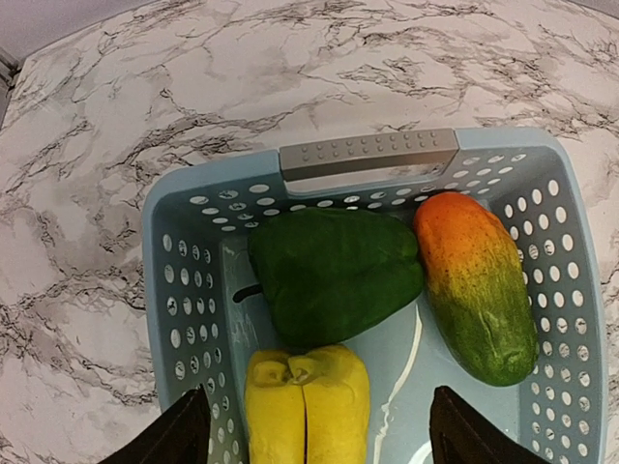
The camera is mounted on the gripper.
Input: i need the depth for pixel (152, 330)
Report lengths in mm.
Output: 122 millimeters
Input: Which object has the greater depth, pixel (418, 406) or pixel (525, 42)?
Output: pixel (525, 42)
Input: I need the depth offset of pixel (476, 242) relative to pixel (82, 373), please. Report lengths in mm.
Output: -46 millimeters
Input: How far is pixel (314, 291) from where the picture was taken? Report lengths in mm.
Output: 142 millimeters
